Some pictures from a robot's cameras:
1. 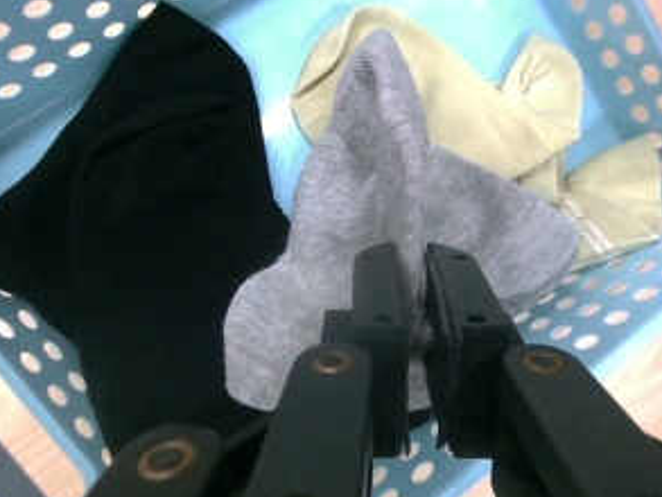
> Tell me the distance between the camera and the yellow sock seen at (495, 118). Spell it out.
twenty-two centimetres
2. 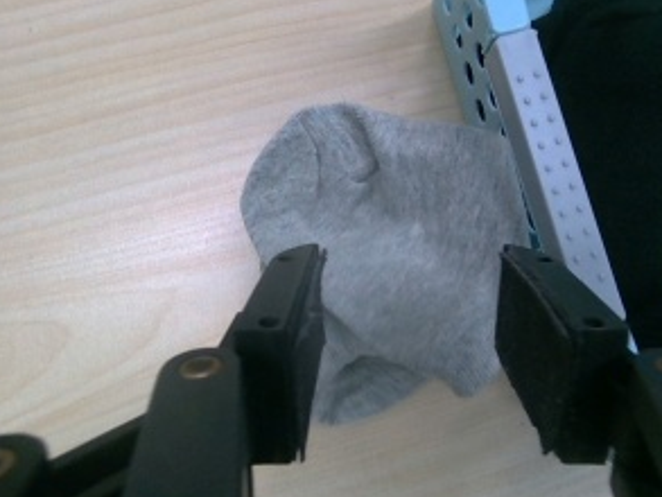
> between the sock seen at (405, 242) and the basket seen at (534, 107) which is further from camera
the sock
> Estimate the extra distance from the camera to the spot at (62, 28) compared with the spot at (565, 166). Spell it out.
eight centimetres
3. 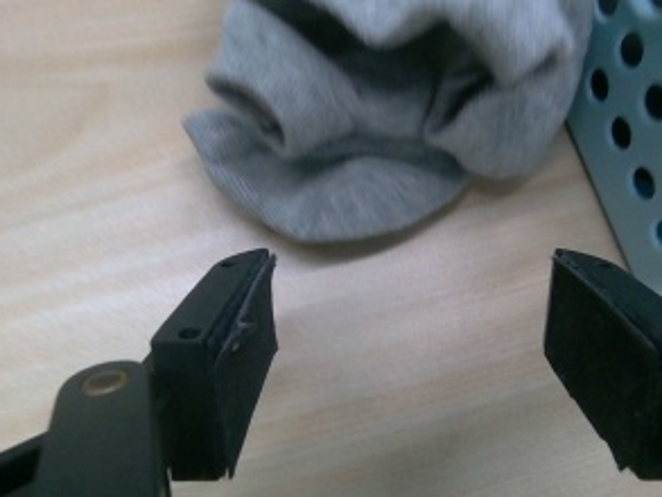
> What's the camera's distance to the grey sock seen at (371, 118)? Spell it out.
twelve centimetres
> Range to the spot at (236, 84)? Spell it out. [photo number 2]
twenty centimetres
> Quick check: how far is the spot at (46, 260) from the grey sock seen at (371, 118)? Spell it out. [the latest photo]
nine centimetres
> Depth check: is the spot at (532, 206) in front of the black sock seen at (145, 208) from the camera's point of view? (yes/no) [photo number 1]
yes
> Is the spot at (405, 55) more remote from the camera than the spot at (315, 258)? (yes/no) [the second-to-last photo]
yes
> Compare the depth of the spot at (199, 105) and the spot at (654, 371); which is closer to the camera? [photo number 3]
the spot at (654, 371)
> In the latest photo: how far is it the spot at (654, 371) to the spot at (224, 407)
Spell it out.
six centimetres
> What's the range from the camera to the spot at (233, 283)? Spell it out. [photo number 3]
nine centimetres
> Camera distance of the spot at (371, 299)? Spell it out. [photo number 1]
nine centimetres
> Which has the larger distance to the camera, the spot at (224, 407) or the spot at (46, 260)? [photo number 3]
the spot at (46, 260)
